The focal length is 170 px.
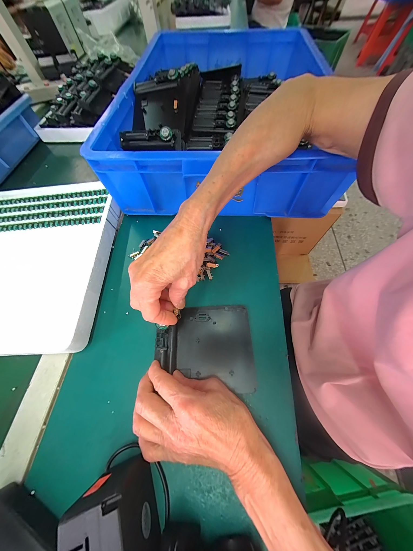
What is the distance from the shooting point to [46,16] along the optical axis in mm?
689

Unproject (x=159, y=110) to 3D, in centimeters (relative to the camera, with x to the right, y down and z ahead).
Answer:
(-9.7, -33.6, 35.5)

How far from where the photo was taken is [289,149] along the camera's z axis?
204 millimetres

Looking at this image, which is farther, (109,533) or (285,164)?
(285,164)

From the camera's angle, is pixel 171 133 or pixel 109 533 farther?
pixel 171 133

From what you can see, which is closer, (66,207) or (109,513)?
(109,513)

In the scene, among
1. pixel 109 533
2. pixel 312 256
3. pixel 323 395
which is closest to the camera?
pixel 109 533

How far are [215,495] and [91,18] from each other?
1.942 meters

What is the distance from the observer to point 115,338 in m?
0.257

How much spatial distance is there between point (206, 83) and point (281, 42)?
0.267 metres

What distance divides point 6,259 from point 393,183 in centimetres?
55.6

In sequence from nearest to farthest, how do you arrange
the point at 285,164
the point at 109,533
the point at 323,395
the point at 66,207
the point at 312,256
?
the point at 109,533, the point at 285,164, the point at 323,395, the point at 66,207, the point at 312,256

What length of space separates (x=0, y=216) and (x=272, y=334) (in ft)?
1.802

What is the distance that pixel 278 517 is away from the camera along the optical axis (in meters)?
0.139

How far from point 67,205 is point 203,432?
0.435m

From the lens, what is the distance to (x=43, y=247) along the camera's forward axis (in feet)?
1.031

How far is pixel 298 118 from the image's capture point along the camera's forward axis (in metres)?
0.190

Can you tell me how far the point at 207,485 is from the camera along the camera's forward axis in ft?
0.597

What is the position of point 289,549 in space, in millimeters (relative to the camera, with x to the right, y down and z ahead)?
(62, 207, 132)

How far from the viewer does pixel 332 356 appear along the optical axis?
30.2 centimetres

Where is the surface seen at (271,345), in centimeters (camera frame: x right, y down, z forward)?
(9.0, 9.7, 24.1)

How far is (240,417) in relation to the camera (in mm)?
172

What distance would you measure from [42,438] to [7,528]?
0.062 m
